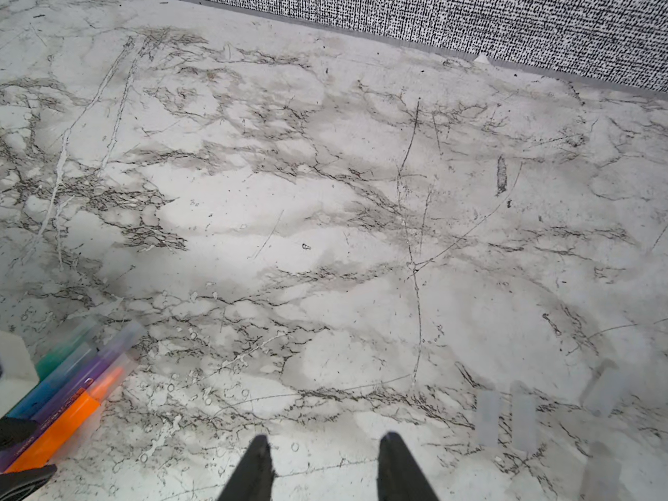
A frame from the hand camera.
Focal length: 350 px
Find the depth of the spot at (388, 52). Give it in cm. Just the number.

42.8

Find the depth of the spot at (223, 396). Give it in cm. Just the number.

26.6

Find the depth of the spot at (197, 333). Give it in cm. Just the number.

28.7

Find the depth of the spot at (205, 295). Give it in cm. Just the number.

30.1

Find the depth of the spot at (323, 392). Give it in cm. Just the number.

26.6

